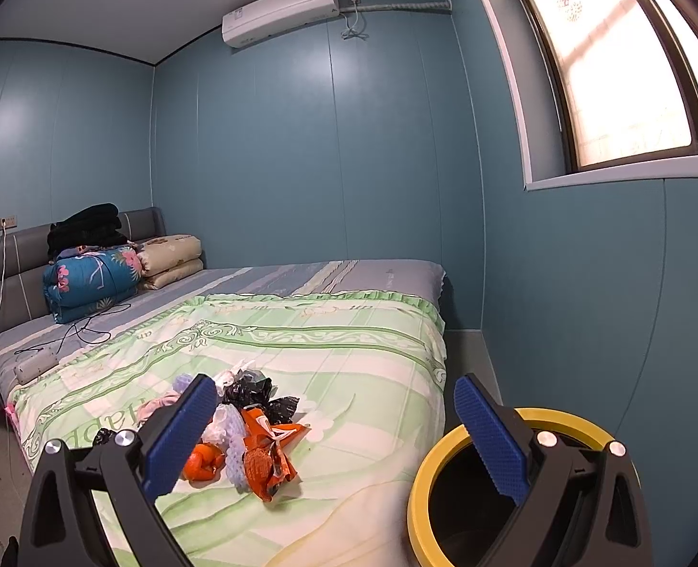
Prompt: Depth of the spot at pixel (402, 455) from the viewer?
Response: 32.8 centimeters from the camera.

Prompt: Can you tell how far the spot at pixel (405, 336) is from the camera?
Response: That's 64.8 centimeters.

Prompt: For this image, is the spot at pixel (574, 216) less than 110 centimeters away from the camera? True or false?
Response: True.

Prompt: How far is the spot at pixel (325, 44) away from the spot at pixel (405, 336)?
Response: About 202.7 centimeters.

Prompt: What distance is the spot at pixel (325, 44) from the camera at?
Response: Looks like 155.1 centimeters.

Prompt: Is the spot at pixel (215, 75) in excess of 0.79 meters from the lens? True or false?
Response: True.

